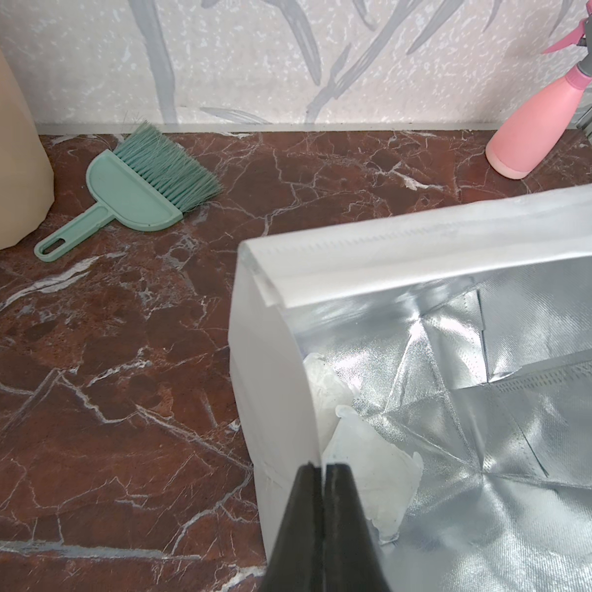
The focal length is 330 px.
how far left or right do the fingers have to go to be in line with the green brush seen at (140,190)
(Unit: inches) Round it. Left by 8 inches
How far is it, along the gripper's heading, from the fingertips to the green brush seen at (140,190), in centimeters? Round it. 33 centimeters
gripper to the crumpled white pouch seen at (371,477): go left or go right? Right
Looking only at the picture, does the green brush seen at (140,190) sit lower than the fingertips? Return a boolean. False
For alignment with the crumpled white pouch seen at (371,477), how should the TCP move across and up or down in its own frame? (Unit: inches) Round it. Right by 2 inches, down by 7 inches
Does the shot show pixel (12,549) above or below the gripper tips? Below
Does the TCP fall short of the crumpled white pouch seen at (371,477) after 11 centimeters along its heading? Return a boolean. True
